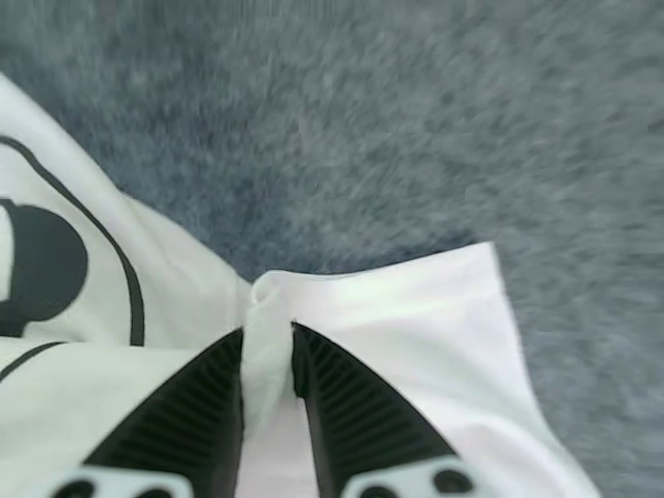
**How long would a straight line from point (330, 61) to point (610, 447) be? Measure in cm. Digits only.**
17.2

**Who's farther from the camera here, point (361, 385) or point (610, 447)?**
point (610, 447)

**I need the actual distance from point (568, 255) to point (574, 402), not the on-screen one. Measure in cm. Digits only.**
5.0

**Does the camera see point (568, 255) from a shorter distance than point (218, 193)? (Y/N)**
Y

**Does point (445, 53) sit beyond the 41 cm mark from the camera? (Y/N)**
N

